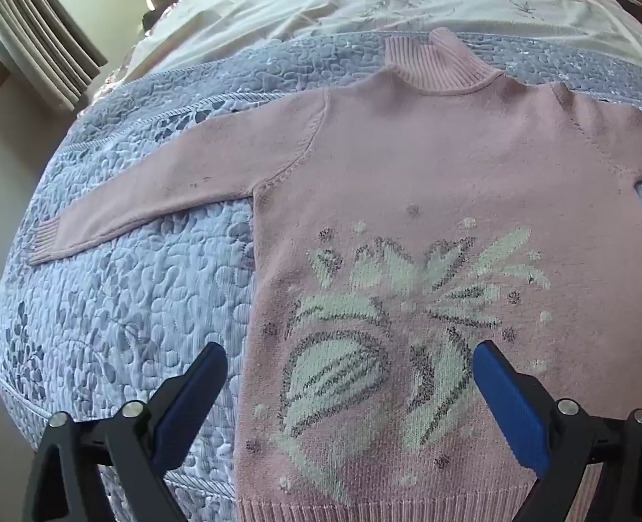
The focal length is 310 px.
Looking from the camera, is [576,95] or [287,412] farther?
[576,95]

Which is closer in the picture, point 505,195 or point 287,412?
point 287,412

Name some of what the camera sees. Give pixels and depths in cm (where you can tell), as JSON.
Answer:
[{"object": "pink sweater", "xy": [449, 194], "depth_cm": 28.2}, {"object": "ribbed cuff", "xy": [46, 240]}, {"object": "curtain", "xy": [33, 45]}]

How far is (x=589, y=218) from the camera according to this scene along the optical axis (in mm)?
228

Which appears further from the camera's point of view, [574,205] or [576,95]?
[576,95]

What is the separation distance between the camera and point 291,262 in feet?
0.899

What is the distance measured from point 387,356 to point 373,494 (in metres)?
0.114

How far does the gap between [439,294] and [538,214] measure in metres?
0.140

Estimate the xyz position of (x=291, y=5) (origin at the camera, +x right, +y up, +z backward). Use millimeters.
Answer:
(-84, 581, -523)

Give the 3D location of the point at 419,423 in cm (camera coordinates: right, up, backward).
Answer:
(7.2, -12.3, -20.1)

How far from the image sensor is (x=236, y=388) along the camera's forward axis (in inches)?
9.69

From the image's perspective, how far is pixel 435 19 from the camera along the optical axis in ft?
1.309

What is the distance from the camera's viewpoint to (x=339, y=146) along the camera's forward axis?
33.7cm

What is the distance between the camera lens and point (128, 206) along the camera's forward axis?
1.184 feet

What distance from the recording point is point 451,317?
22.8cm

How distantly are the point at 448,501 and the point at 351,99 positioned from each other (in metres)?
0.453

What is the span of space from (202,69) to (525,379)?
2.112ft

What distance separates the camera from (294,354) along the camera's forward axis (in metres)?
0.239
